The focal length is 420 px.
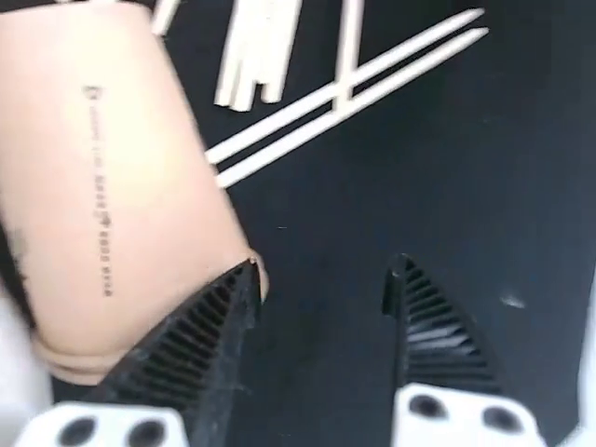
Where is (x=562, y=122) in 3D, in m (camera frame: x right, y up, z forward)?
(0.211, 0.074, 0.332)

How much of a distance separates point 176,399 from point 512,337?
14.68 inches

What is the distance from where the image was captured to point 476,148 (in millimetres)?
279

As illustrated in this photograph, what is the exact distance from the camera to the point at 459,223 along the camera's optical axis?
0.29 metres

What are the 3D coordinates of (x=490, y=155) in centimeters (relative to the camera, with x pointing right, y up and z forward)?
(13.5, 4.2, 29.0)

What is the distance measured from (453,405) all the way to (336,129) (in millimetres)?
156

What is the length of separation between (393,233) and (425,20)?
0.12m

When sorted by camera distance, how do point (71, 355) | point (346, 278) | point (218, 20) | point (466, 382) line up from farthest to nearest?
point (346, 278) → point (218, 20) → point (71, 355) → point (466, 382)

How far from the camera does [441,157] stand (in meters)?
0.26

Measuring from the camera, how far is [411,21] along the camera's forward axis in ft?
0.71

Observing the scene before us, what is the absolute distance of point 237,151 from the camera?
0.606ft

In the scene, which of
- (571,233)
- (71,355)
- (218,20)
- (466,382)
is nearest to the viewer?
(466,382)

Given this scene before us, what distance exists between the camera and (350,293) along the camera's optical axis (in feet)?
0.82

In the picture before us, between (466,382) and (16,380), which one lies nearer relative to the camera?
(466,382)

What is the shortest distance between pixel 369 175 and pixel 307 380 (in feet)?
0.41

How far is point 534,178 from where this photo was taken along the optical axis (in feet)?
1.08

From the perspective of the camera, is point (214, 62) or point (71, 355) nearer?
point (71, 355)

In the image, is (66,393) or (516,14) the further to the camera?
(516,14)

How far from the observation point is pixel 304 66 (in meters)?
0.19

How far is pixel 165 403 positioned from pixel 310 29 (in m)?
0.16

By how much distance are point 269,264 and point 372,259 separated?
0.07 metres

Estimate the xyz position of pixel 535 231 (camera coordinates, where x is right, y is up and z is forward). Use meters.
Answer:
(0.202, -0.012, 0.353)

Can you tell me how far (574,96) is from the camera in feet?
1.09
